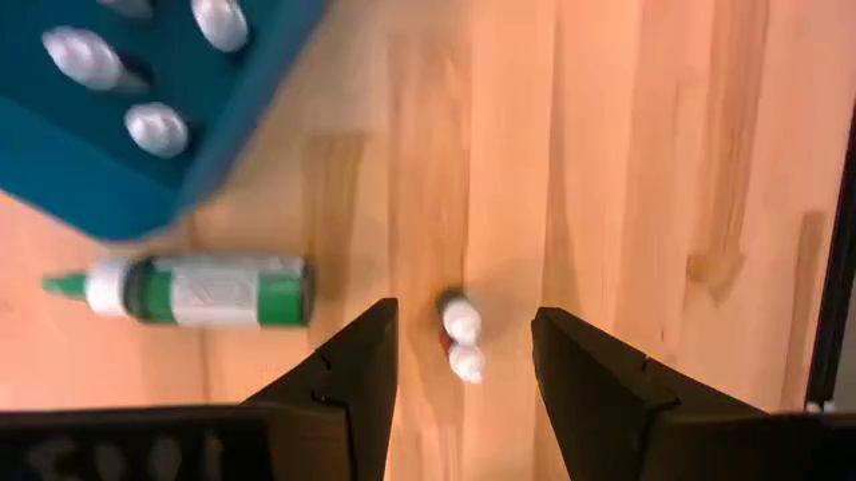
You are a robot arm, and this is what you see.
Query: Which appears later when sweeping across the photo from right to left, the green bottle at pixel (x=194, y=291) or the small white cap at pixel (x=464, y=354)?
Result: the green bottle
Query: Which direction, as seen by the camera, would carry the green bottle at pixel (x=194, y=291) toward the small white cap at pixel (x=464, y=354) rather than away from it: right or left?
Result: right
